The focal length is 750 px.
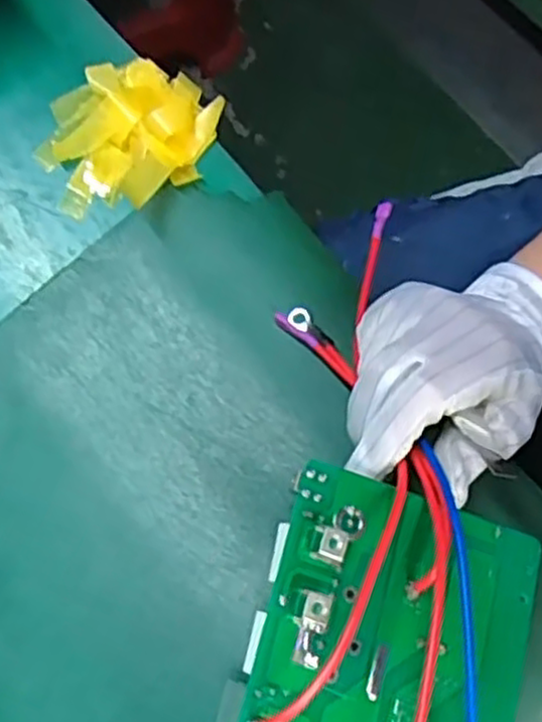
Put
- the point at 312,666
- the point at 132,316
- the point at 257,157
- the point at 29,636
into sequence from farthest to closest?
1. the point at 257,157
2. the point at 132,316
3. the point at 29,636
4. the point at 312,666

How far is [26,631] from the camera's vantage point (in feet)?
1.138

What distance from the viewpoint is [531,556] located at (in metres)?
0.311

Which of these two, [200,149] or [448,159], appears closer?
[200,149]

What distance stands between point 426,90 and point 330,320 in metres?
0.954

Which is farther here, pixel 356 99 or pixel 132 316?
pixel 356 99

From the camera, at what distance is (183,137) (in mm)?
399

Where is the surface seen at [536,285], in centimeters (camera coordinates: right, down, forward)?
(13.0, -3.7, 37.2)

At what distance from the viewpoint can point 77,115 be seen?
0.404 m

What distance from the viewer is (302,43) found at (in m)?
1.192

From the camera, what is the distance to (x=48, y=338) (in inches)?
14.95

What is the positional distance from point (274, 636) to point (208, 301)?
0.178 metres

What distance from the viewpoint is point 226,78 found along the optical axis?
1162 mm

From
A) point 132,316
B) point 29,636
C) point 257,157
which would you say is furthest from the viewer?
point 257,157

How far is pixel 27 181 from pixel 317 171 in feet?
2.692

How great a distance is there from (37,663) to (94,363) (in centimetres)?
14.4

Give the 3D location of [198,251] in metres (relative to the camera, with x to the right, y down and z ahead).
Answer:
(-0.037, -0.056, 0.391)

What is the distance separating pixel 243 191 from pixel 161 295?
0.069 m

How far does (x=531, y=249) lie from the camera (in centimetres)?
38.5

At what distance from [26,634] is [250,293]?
196mm

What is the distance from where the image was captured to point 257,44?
118.9 centimetres

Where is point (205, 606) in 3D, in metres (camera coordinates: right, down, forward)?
(-0.031, 0.116, 0.350)

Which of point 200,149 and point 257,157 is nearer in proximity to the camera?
point 200,149
